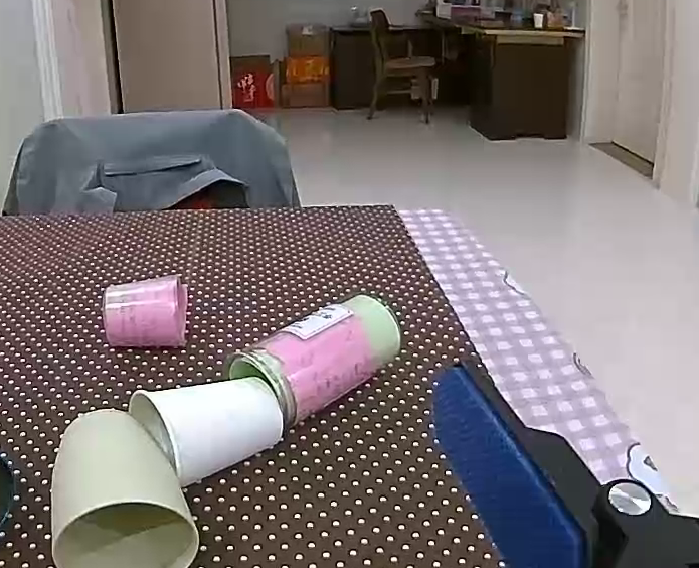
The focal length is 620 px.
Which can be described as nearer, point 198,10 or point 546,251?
point 546,251

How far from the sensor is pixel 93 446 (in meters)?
0.324

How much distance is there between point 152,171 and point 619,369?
1438mm

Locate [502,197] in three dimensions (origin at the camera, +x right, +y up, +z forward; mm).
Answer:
(761, 394, 2975)

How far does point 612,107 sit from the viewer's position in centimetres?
381.4

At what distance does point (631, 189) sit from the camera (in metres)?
3.136

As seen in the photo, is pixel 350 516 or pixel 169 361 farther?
pixel 169 361

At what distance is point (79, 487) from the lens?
294 mm

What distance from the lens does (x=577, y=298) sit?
211.1cm

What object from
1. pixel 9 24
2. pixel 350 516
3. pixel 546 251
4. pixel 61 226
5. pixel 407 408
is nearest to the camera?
pixel 350 516

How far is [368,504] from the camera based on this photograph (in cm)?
39.2

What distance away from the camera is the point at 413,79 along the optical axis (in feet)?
14.884

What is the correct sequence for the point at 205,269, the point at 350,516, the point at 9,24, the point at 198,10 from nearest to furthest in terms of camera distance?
1. the point at 350,516
2. the point at 205,269
3. the point at 9,24
4. the point at 198,10

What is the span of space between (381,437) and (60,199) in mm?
792

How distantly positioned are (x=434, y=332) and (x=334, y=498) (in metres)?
0.217

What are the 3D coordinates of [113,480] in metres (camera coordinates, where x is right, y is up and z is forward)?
(-0.116, -0.105, 0.295)

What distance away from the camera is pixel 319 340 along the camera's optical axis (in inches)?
17.71

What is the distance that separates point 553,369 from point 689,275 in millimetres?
2123

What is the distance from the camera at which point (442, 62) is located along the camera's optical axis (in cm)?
453.9

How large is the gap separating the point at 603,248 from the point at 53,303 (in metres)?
2.348

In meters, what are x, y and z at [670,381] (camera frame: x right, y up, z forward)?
(0.979, -0.310, 1.676)

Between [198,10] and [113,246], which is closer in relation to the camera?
[113,246]

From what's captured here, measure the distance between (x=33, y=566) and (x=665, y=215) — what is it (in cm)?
312.0
